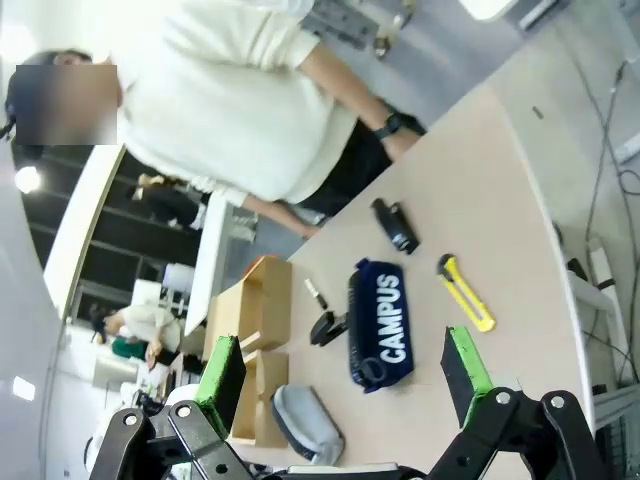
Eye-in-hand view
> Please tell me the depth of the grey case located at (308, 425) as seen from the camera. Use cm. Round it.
66
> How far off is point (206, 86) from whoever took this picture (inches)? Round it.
28
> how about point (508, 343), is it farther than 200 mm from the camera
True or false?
true
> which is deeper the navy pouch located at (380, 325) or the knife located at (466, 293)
navy pouch
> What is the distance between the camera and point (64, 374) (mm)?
3924
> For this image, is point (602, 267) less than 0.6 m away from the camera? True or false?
false
